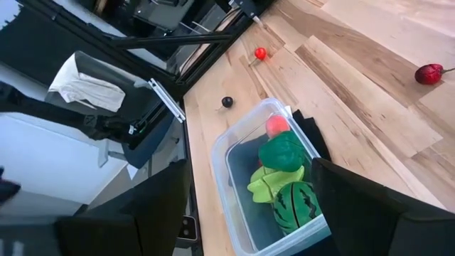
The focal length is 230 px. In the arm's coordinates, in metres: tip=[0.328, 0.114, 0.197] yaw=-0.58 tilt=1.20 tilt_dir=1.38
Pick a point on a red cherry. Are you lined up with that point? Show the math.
Red cherry: pixel (429, 73)
Going straight down, the gripper lands at: (388, 242)
Offset right in the picture ≈ 0.104 m
Offset up in the picture ≈ 0.147 m
Picture right, in the arm's axes = (cos(yaw), sin(yaw)) = (cos(-0.58), sin(-0.58)) = (0.836, -0.548)
Picture up, in the arm's axes = (-sin(yaw), cos(yaw)) = (0.548, 0.836)
Move = offset right × picture right + offset up × picture up = 0.104 × (0.836, -0.548) + 0.147 × (0.548, 0.836) = (0.167, 0.066) m
Target = tip + move = (0.328, 0.114) + (0.167, 0.066) = (0.495, 0.180) m
Length of the move = √(0.167² + 0.066²) = 0.180 m
Lined up (within 0.02 m)? 0.180 ≥ 0.02, so no
